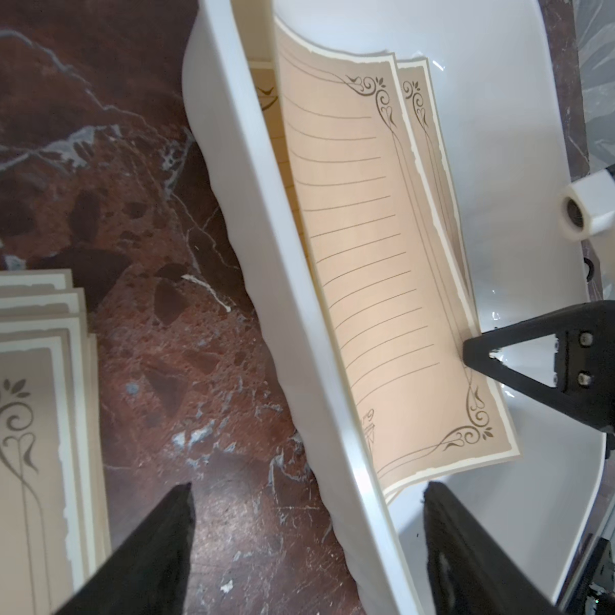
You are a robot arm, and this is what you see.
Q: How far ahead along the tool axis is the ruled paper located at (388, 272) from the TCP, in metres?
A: I'd say 0.149 metres.
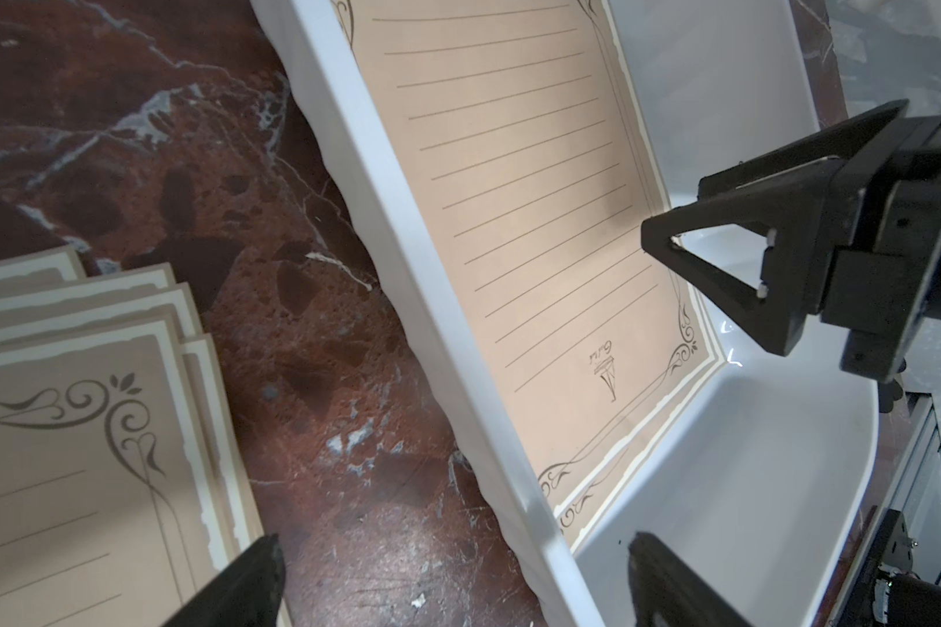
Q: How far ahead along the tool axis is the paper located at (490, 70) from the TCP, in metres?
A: I'd say 0.157 metres.
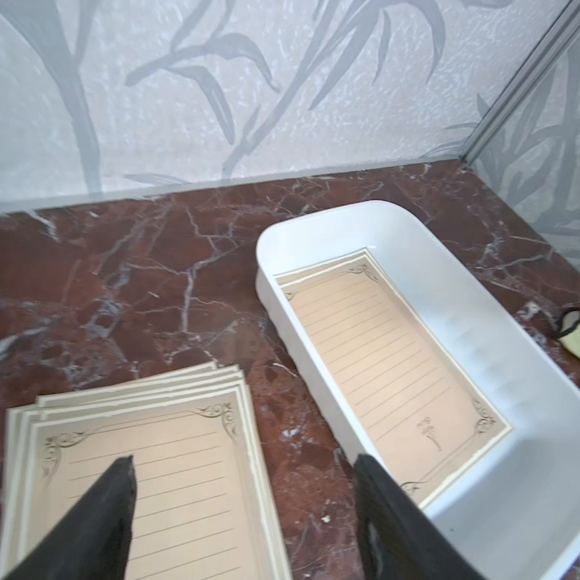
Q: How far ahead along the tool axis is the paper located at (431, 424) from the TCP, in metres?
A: I'd say 0.188 metres.
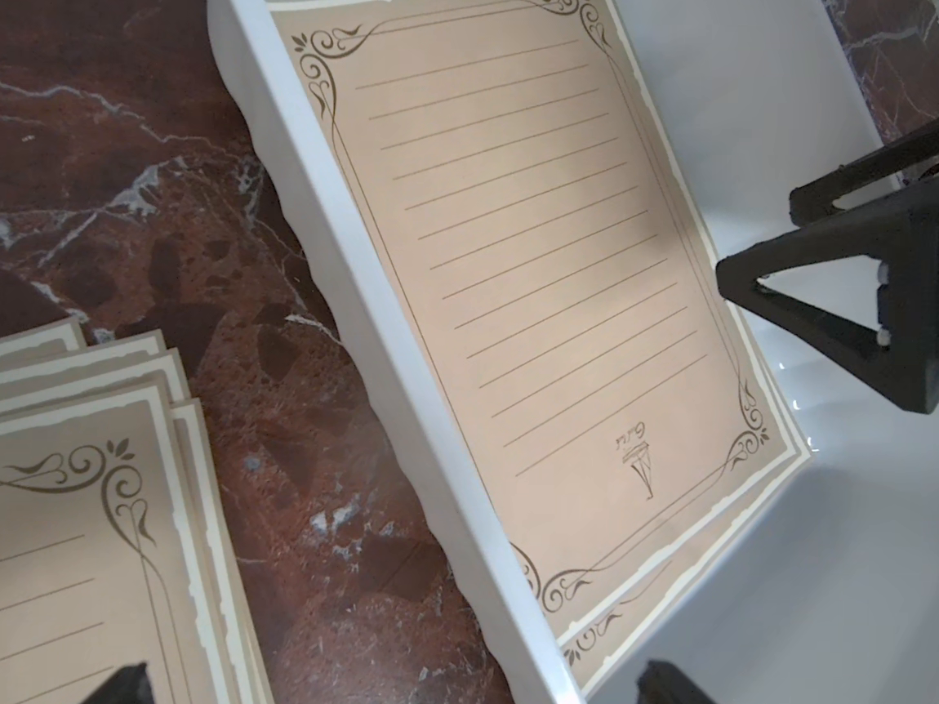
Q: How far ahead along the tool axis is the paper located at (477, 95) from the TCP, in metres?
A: I'd say 0.202 metres.
